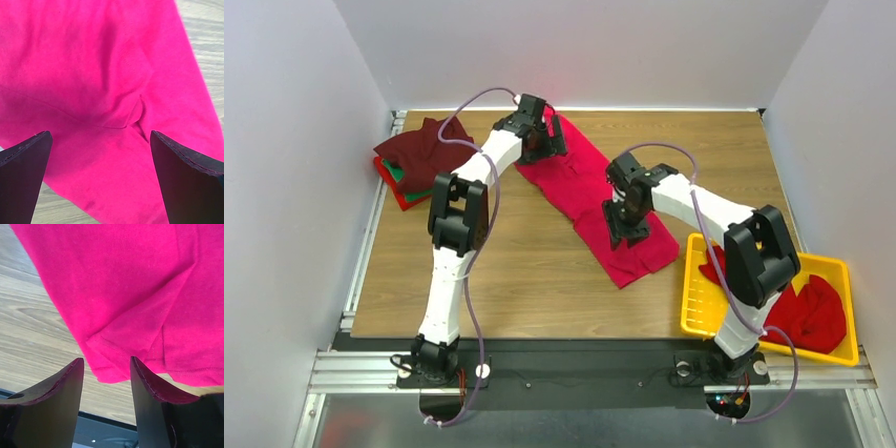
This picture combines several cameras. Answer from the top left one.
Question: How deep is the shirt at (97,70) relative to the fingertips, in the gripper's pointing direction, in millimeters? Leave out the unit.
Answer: 65

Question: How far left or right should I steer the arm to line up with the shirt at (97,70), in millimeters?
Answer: left by 4

